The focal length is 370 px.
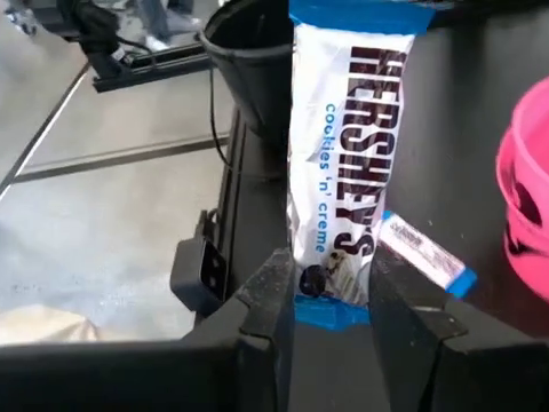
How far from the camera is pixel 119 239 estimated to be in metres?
1.598

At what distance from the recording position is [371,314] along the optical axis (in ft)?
0.316

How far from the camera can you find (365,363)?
10.30 inches

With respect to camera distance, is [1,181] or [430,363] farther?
[1,181]

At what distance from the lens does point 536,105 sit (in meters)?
0.237

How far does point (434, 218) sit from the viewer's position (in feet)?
1.069

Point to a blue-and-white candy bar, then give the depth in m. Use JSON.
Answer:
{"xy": [335, 172], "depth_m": 0.092}

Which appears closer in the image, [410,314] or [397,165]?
[410,314]

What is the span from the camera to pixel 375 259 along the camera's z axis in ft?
0.310

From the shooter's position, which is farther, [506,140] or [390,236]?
[390,236]

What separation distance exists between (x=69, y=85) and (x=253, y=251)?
9.991ft

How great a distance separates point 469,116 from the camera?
1.309 feet

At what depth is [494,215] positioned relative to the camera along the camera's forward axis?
12.24 inches

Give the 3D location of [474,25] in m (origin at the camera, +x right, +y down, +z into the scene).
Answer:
(0.292, -0.264, 0.520)

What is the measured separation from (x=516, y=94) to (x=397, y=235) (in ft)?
0.818

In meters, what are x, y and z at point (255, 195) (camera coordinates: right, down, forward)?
(-0.020, -0.012, 0.403)

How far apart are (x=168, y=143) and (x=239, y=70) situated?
1.738 m

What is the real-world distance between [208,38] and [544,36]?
1.425 feet
